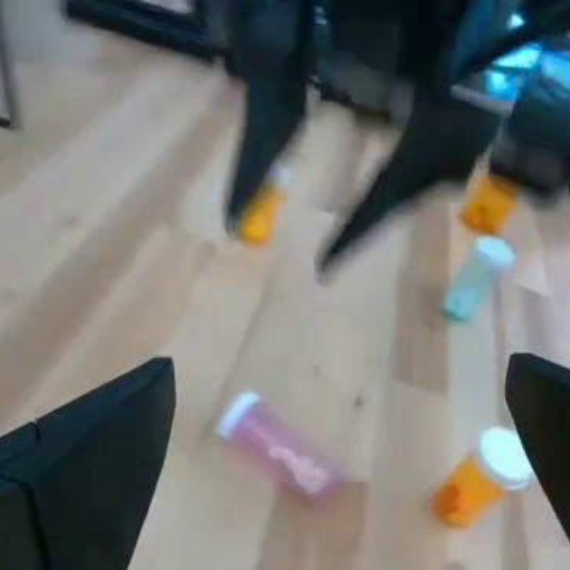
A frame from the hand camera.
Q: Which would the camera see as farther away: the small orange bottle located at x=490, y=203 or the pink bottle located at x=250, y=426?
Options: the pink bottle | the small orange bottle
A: the small orange bottle
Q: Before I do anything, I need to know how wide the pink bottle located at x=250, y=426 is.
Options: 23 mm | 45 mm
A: 23 mm
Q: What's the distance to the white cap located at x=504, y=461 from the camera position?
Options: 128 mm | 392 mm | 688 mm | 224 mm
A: 224 mm
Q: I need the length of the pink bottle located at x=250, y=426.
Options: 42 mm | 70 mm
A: 70 mm
